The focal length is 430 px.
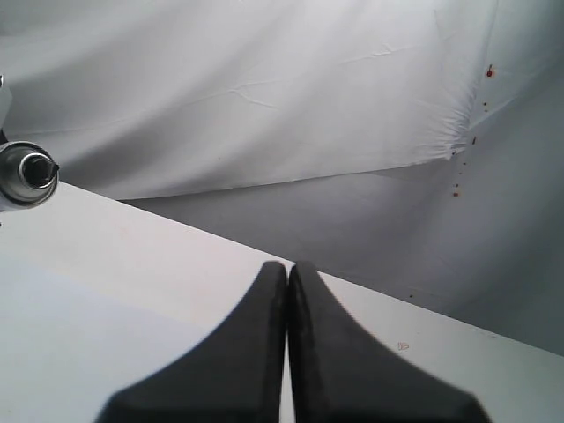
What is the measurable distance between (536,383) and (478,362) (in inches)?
2.78

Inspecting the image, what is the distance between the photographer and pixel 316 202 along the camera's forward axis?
98.6 cm

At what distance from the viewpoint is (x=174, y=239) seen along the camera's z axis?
2.312 ft

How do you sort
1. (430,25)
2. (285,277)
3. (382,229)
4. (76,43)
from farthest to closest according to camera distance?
(76,43)
(382,229)
(430,25)
(285,277)

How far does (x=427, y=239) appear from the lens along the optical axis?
93.4 centimetres

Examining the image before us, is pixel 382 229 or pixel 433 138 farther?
pixel 382 229

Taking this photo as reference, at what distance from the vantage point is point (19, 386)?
36.5cm

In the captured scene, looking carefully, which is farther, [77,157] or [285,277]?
[77,157]

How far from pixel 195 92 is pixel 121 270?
532mm

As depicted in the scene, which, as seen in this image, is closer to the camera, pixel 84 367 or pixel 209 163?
pixel 84 367

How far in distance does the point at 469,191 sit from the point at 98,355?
74.5 centimetres

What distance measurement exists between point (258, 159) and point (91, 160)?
43.2cm

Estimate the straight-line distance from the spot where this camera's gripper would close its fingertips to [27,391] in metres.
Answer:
0.347

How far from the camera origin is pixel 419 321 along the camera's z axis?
637 millimetres

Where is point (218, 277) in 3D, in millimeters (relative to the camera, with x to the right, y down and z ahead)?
(-91, 120, 621)

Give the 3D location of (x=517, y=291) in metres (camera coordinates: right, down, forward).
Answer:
(0.481, 0.200, 0.894)

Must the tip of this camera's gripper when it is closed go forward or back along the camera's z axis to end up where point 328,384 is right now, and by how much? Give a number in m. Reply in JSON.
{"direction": "back", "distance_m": 0.061}

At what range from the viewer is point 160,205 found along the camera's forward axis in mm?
1107

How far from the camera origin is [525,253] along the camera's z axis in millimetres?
876

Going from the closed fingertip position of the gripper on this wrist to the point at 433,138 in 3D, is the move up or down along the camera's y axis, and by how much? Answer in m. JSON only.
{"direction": "up", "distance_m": 0.143}

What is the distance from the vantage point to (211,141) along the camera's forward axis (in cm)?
102.1

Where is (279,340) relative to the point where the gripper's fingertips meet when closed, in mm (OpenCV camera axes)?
(-2, -6, -38)

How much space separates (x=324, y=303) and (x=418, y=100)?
0.847 metres

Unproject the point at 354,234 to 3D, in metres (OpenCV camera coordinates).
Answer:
(0.165, 0.094, 0.978)

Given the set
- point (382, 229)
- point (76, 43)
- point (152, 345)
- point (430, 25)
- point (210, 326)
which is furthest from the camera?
point (76, 43)

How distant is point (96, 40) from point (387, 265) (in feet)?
2.778

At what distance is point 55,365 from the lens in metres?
0.396
